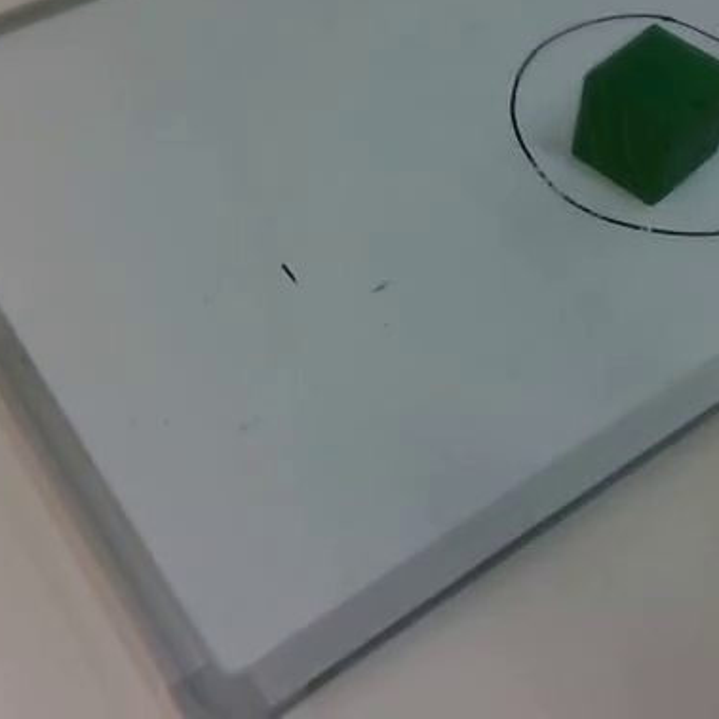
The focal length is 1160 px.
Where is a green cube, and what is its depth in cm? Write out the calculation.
Pixel: (660, 96)
Edges: (613, 180), (691, 44)
Size in pixels = √((691 - 613)² + (180 - 44)²) = 157 px
True size ≈ 6.7 cm
Distance = focal length · true size / size in pixels = 1160 · 6.7 / 157 = 49.5 cm
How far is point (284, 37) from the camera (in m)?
0.598
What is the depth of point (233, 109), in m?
0.562
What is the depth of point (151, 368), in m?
0.462
